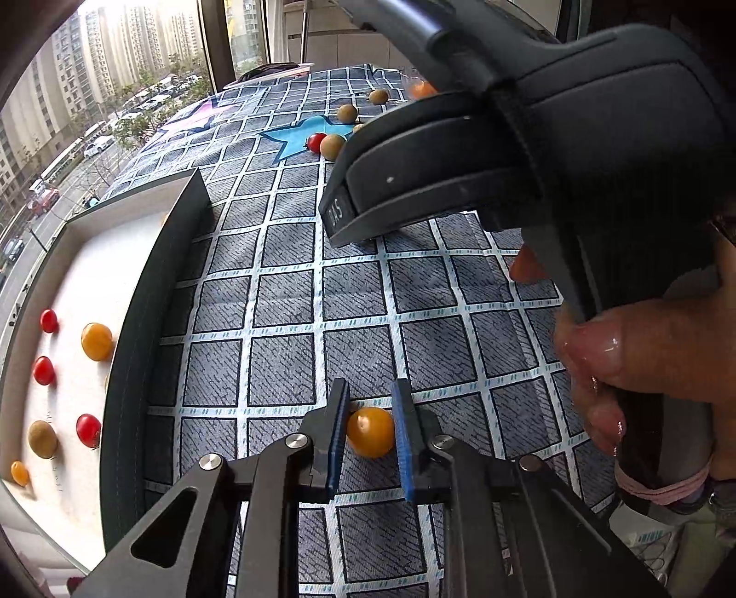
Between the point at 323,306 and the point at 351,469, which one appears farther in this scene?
the point at 323,306

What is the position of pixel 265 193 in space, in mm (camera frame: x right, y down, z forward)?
(-86, -99, 207)

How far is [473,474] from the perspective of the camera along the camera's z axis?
0.063 meters

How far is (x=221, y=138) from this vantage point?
28.7 centimetres

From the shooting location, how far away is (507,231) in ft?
0.618

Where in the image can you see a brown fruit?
[43,439]

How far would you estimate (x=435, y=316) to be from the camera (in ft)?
0.489

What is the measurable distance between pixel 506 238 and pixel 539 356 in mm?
92

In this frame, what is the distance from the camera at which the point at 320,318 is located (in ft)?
0.487

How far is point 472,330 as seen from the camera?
0.144 m

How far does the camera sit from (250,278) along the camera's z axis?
161 mm

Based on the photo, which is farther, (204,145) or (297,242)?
(204,145)

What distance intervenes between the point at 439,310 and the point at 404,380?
4.7 cm

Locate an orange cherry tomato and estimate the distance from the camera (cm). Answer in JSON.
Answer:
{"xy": [370, 431], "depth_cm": 10.4}

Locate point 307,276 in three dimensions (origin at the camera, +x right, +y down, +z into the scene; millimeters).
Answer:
(-38, -22, 163)

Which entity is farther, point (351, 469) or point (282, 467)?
point (351, 469)

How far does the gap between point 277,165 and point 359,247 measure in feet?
0.460

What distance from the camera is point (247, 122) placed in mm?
300

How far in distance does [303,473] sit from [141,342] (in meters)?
0.120

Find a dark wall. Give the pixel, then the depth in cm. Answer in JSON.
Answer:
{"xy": [152, 294], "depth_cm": 13.0}
